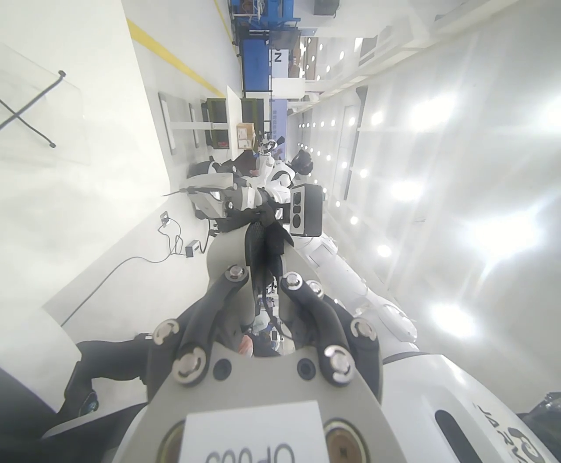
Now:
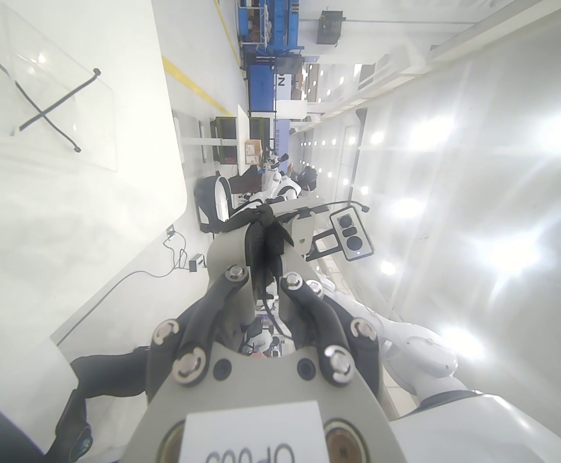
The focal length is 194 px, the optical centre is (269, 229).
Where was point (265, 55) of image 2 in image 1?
[259, 28]
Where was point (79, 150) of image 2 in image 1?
[54, 145]
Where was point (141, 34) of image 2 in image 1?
[109, 25]
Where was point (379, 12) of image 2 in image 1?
out of view
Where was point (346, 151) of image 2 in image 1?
[345, 133]
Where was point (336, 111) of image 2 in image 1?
[336, 90]
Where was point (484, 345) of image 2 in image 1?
[471, 322]
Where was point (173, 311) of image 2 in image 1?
[172, 294]
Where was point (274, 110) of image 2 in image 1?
[270, 90]
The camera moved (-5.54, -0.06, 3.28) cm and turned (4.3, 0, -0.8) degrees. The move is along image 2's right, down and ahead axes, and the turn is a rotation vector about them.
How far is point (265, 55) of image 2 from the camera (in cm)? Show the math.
Match in image 1: (259, 28)
Lens distortion: small
With the camera's turn undone = (259, 28) rotated by (-4.3, 0, 0.8) degrees = (262, 56)
Parallax in x = 262 - 265 = -3 px, too small to triangulate
Estimated depth ≈ 480.4 cm
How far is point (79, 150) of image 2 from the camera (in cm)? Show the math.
Match in image 1: (54, 145)
Lens distortion: small
With the camera's turn undone = (54, 145) rotated by (-4.3, 0, 0.8) degrees = (61, 159)
Parallax in x = 61 - 79 = -18 px
Pixels from centre = 61 - 269 = -208 px
Depth = (focal length × move right - pixels from centre × move ahead) / parallax = (194 × (-5.54) - (-208) × 3.28) / (-18) = (-1074.76 - (-682.24)) / (-18) = -392.52 / (-18) = 21.8 cm
